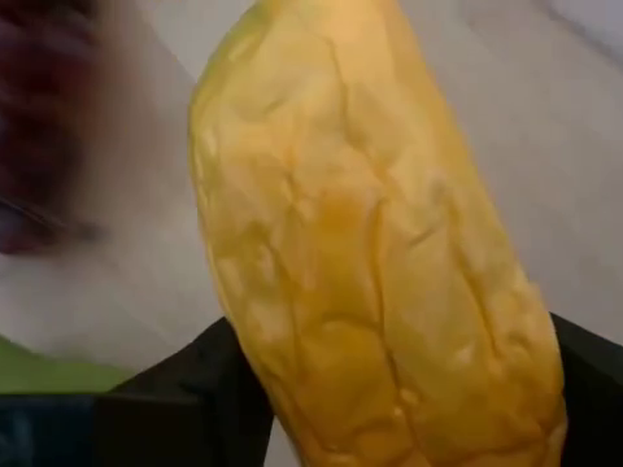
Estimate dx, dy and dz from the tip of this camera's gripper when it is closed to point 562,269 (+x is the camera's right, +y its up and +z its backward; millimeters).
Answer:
(61, 8, -21)

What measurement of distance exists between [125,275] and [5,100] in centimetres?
7.4

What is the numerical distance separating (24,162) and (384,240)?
0.154m

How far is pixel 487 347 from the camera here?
0.059 meters

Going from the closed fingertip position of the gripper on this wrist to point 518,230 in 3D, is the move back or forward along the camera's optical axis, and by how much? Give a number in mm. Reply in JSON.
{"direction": "forward", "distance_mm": 28}

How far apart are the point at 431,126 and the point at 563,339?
0.149ft

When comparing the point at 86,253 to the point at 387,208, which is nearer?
the point at 387,208

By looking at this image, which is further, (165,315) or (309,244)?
(165,315)

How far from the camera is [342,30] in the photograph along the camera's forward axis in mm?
69

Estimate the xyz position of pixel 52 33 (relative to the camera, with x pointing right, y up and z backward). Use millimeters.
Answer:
(-97, 75, -166)

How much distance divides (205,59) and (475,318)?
6.95 inches

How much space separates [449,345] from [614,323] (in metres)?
0.095

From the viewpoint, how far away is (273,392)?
0.067 meters

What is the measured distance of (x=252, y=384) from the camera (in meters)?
0.076

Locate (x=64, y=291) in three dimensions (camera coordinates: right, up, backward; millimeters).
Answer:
(-103, -24, -183)

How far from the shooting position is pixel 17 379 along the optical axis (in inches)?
4.99

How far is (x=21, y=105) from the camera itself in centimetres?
15.9

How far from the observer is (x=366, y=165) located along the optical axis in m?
0.064

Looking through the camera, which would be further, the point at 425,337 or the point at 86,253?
the point at 86,253

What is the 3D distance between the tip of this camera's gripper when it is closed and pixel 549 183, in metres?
0.076

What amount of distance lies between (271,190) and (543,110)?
0.123 meters

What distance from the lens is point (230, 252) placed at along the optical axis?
0.069 m

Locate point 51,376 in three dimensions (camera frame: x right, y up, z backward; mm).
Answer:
(-79, -44, -133)

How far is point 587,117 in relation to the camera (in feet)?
0.451

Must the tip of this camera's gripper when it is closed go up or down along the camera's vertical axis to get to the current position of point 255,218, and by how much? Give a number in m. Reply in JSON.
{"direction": "up", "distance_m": 0.022}
